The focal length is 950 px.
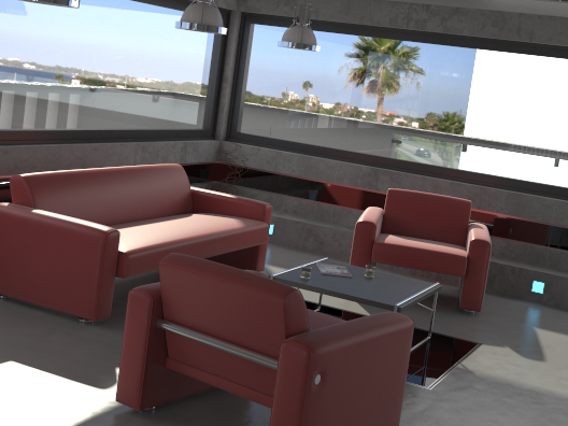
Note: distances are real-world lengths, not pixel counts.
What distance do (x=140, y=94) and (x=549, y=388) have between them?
502 cm

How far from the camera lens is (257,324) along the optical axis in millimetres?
4581

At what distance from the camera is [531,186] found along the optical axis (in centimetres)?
965

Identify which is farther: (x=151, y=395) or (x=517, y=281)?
(x=517, y=281)

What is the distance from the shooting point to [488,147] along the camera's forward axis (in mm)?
9849

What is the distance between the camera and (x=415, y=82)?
1011cm

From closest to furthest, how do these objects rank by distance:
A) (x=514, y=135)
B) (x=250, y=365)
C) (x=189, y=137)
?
1. (x=250, y=365)
2. (x=514, y=135)
3. (x=189, y=137)

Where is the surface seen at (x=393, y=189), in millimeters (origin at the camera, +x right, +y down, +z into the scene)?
(1047, -225, 9196)

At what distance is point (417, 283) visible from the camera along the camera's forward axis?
7255mm

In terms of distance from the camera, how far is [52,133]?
8.31m

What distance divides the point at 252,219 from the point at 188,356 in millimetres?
3629

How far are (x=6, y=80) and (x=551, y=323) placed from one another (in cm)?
509

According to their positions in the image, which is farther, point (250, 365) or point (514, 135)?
point (514, 135)

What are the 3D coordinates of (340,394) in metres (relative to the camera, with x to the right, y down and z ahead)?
(0.27, 0.86, 4.62)

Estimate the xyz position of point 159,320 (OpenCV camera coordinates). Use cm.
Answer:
(-64, 55, 495)

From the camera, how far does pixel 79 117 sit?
871 cm

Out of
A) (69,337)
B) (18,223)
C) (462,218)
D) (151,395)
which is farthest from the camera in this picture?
(462,218)

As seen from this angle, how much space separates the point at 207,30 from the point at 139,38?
265cm

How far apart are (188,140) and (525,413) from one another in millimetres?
5534

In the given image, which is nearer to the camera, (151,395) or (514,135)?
(151,395)

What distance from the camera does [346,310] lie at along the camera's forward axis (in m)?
7.88

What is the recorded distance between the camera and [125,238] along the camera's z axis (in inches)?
273

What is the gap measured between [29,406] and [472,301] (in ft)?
14.6
